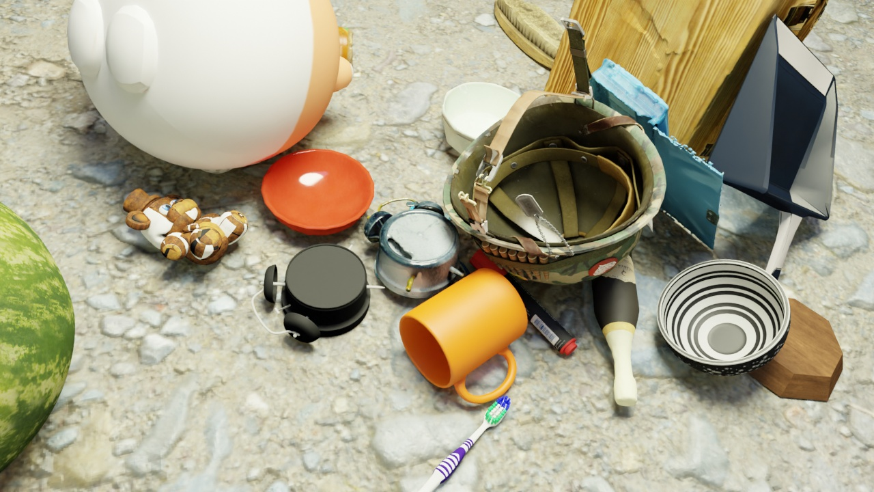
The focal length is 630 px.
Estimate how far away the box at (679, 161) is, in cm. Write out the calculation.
Endpoints: (593, 72), (717, 227)
True size ≈ 21.8 cm
Size in pixels = sqrt((717 - 593)^2 + (227 - 72)^2) = 198 px
Distance = focal length * true size / size in pixels = 630 * 21.8 / 198 = 69.4 cm
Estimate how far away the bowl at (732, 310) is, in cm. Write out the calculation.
Endpoints: (656, 317), (790, 317)
True size ≈ 13.6 cm
Size in pixels = 790 - 656 = 134 px
Distance = focal length * true size / size in pixels = 630 * 13.6 / 134 = 63.9 cm
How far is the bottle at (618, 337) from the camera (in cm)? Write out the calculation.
Endpoints: (616, 264), (632, 406)
True size ≈ 14.7 cm
Size in pixels = sqrt((632 - 616)^2 + (406 - 264)^2) = 143 px
Distance = focal length * true size / size in pixels = 630 * 14.7 / 143 = 64.8 cm
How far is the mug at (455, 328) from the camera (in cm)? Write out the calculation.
Endpoints: (413, 365), (521, 298)
True size ≈ 12.0 cm
Size in pixels = sqrt((521 - 413)^2 + (365 - 298)^2) = 127 px
Distance = focal length * true size / size in pixels = 630 * 12.0 / 127 = 59.5 cm
